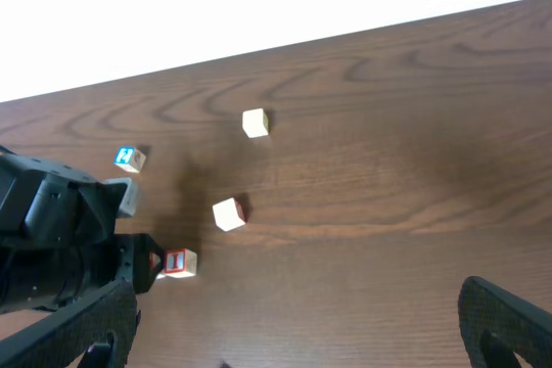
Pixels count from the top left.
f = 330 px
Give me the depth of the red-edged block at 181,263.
16.4 in

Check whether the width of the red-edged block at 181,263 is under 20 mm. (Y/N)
N

